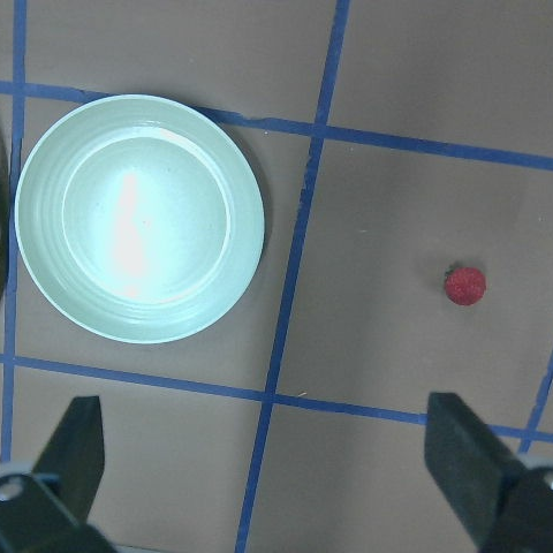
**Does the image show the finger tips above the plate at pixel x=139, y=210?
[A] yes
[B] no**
[B] no

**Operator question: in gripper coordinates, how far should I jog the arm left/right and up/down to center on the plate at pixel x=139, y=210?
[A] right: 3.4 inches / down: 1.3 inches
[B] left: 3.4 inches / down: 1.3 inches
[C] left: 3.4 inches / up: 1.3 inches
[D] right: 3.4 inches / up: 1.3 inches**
[C] left: 3.4 inches / up: 1.3 inches

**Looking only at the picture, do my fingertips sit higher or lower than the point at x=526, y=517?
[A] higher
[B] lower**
[A] higher

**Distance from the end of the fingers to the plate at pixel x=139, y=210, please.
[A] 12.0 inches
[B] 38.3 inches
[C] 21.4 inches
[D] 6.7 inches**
[A] 12.0 inches

